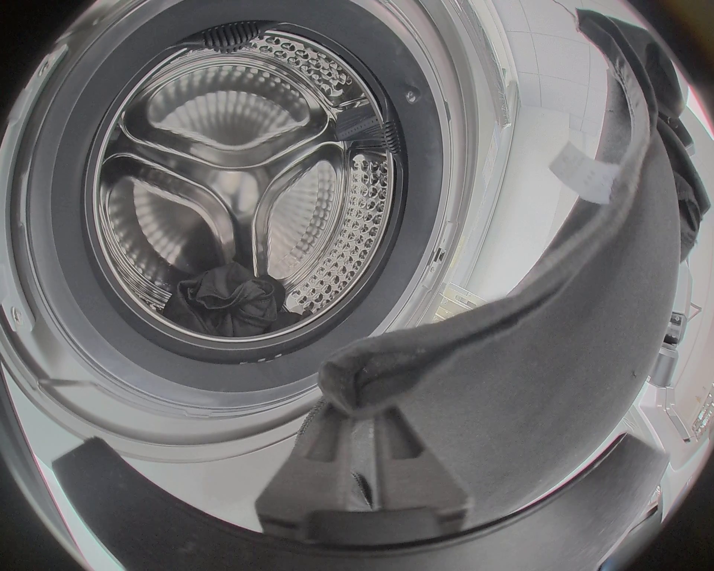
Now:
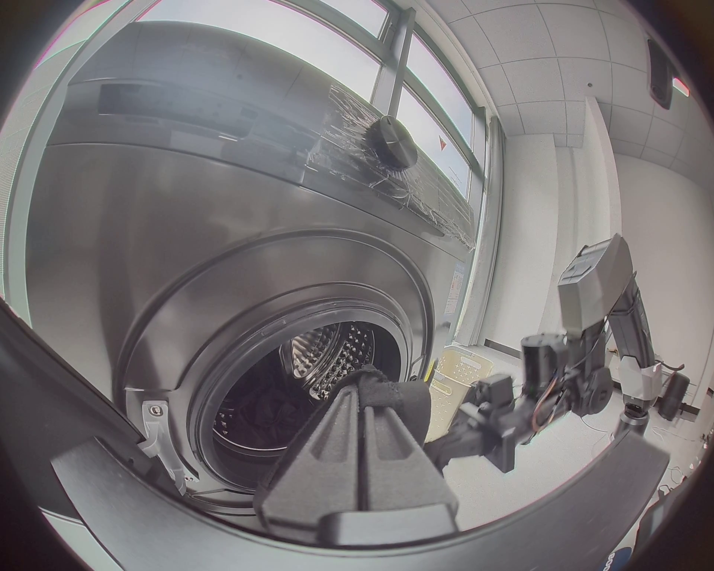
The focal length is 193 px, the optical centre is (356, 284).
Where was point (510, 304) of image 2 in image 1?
[499, 265]
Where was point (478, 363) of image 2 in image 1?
[476, 302]
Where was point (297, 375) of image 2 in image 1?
[276, 275]
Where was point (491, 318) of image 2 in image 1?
[478, 276]
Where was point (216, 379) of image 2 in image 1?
moved
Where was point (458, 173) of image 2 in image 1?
hidden
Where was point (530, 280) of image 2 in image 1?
[523, 245]
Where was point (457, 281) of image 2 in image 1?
[493, 147]
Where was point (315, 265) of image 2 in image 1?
out of view
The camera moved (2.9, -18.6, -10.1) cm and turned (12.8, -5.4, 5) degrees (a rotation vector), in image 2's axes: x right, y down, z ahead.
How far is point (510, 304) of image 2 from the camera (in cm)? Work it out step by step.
In image 1: (499, 265)
Lens distortion: too large to triangulate
Estimated depth ≈ 181.2 cm
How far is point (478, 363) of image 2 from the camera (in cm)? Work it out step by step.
In image 1: (476, 302)
Lens distortion: too large to triangulate
Estimated depth ≈ 80.3 cm
